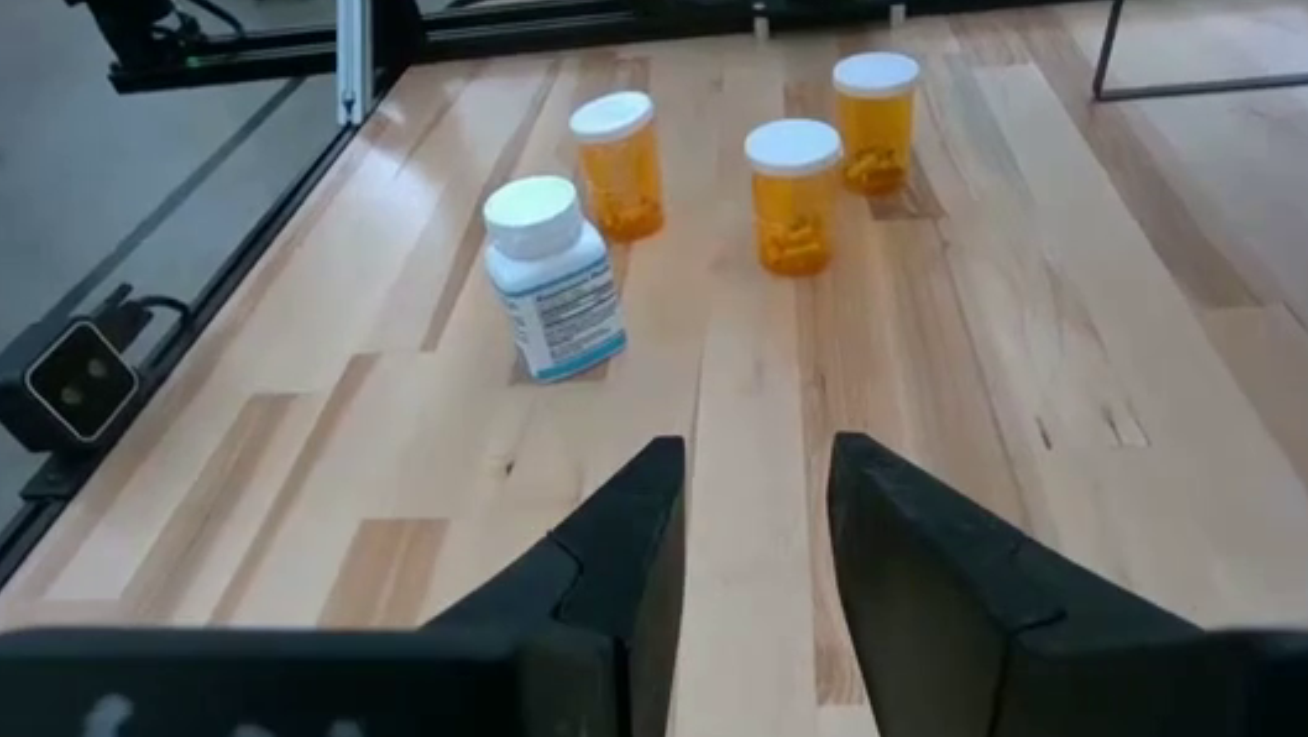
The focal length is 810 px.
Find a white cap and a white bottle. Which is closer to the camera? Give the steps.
White cap: at (797, 144), depth ≈ 37.4 cm
White bottle: at (550, 265), depth ≈ 33.3 cm
Compare the depths: 33.3 < 37.4
Answer: white bottle
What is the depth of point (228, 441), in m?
0.368
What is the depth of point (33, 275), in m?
2.281
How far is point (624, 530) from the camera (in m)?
0.077
